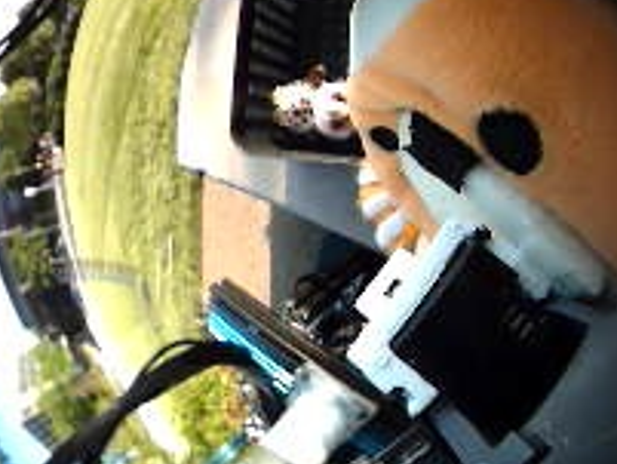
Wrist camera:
Q: Camera distance of the surface at (127, 281)?
[A] 12.4 ft
[B] 5.7 ft
[C] 1.2 ft
[D] 2.6 ft
A: B
Q: Camera distance of the surface at (210, 232)?
[A] 5.3 ft
[B] 17.2 ft
[C] 9.5 ft
A: A
Q: Camera distance of the surface at (219, 271)?
[A] 5.5 ft
[B] 8.5 ft
A: A
Q: Camera distance of the surface at (253, 207)?
[A] 4.4 ft
[B] 1.0 ft
[C] 9.0 ft
[D] 2.1 ft
A: A
Q: Camera distance of the surface at (139, 213)?
[A] 13.8 ft
[B] 7.5 ft
A: B
Q: Camera distance of the surface at (228, 201)?
[A] 1.5 ft
[B] 8.4 ft
[C] 2.6 ft
[D] 4.7 ft
A: D
Q: Measure how far the surface at (228, 201) and the surface at (210, 232) are from each other.
[A] 1.1 ft
[B] 1.8 ft
A: A
